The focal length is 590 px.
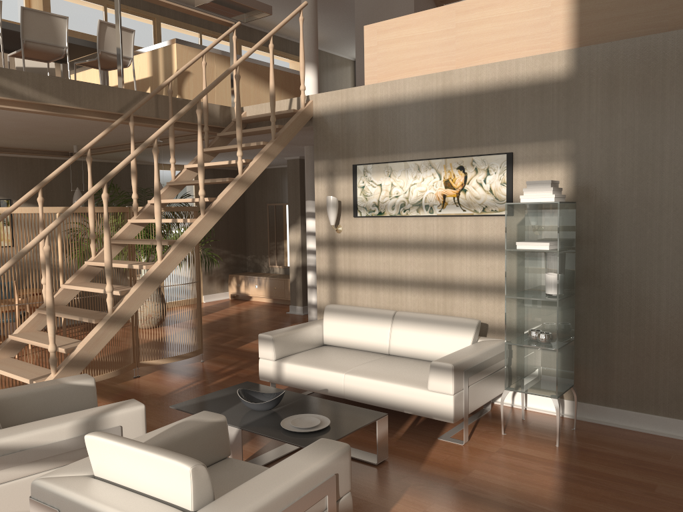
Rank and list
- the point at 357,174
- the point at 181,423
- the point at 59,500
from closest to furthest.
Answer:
the point at 59,500 → the point at 181,423 → the point at 357,174

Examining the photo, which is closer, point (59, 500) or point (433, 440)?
point (59, 500)

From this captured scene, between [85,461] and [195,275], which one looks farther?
[195,275]

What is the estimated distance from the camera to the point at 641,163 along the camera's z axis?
4028 millimetres

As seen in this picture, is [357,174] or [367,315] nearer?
[367,315]

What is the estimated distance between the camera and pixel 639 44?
3988 millimetres

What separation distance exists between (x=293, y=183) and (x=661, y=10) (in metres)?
5.77

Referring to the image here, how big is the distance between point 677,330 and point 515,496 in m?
1.71

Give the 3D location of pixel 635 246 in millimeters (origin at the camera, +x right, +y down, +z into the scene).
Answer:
(2035, -67, 4087)

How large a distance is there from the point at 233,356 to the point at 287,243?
14.2 feet

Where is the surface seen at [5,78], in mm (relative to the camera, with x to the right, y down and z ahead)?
(-2573, -1359, 4524)

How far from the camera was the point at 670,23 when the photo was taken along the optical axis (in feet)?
13.2

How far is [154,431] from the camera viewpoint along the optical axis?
268 centimetres

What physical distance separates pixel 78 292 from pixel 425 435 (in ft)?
9.92

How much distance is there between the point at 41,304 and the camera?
24.5ft

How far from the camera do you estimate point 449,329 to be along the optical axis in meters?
4.49

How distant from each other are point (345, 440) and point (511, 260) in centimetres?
169

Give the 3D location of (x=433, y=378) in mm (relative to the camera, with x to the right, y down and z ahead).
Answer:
(602, 798, 3855)

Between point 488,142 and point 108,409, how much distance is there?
334 cm

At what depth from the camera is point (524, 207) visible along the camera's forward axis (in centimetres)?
424

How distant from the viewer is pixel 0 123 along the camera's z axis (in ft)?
18.8

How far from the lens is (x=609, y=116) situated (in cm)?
413

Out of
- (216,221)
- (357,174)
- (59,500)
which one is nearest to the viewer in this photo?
(59,500)
